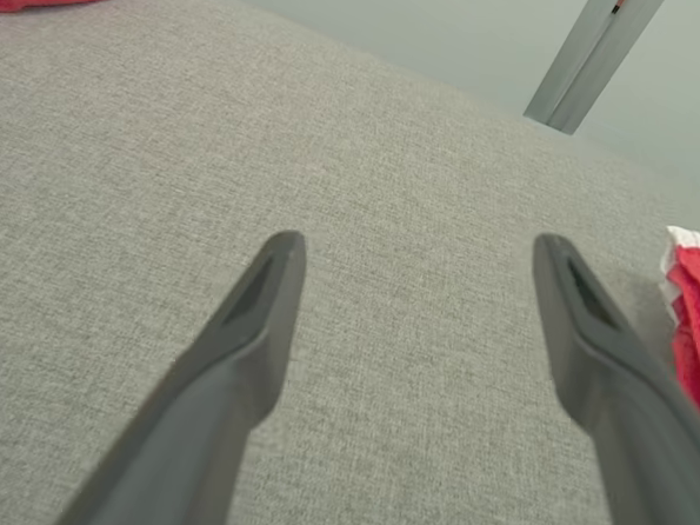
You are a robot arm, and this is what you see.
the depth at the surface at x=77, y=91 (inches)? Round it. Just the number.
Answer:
11
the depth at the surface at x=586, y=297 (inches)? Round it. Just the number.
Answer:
3
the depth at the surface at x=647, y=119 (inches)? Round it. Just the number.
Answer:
27
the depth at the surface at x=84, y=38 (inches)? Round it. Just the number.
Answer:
12
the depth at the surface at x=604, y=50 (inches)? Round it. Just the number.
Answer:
26
